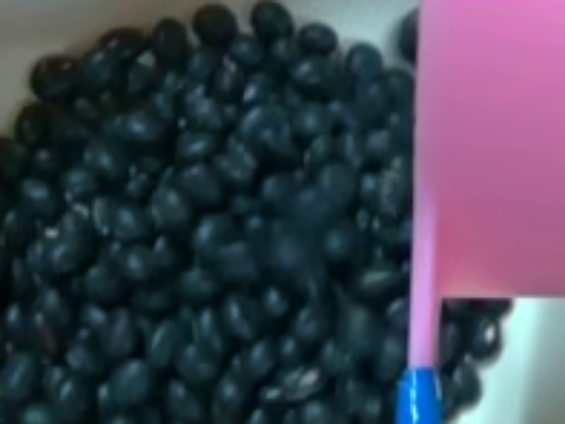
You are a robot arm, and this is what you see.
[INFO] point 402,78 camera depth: 217 mm.
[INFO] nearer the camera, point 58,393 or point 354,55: Point 58,393.
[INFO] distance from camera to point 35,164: 209 mm.
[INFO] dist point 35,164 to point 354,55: 74 mm.
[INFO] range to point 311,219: 199 mm.
